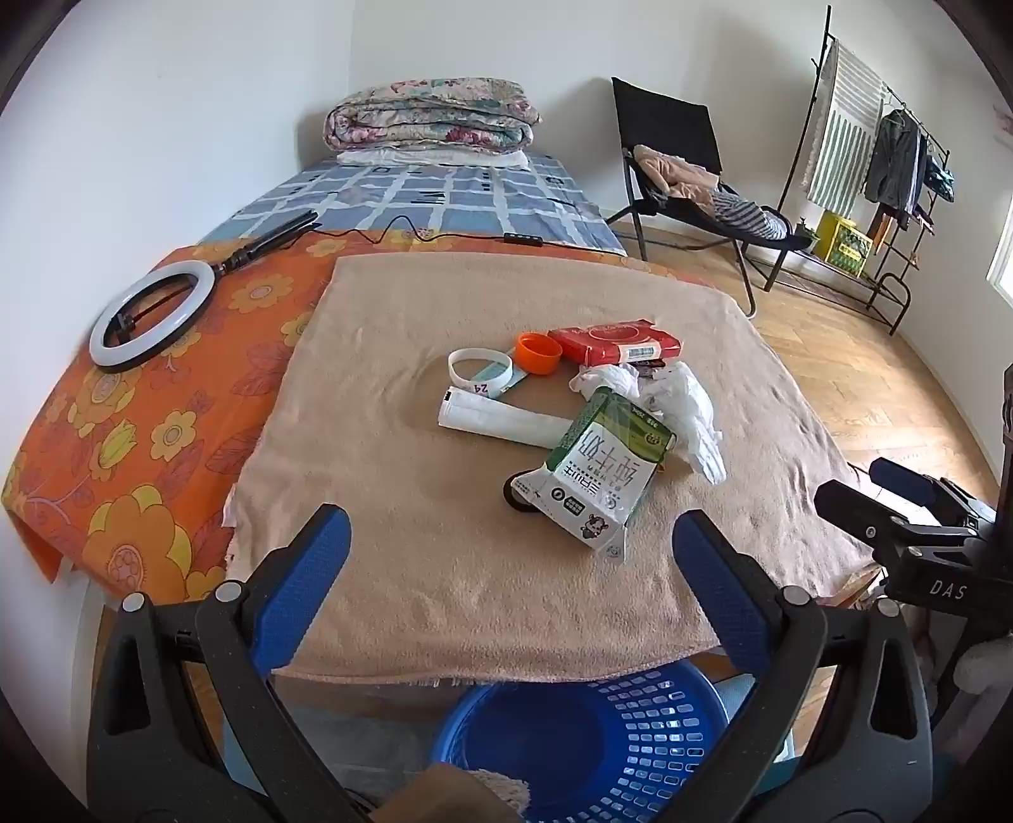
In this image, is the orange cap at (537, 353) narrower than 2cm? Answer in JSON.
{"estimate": false}

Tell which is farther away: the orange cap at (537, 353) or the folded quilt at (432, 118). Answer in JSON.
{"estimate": "folded quilt"}

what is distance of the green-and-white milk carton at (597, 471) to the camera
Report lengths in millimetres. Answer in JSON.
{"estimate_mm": 277}

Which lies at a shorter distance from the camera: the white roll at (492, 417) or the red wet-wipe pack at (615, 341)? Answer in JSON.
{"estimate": "white roll"}

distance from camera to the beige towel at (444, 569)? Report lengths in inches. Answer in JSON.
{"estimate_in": 9.7}

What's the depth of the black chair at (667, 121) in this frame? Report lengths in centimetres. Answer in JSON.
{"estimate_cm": 130.7}

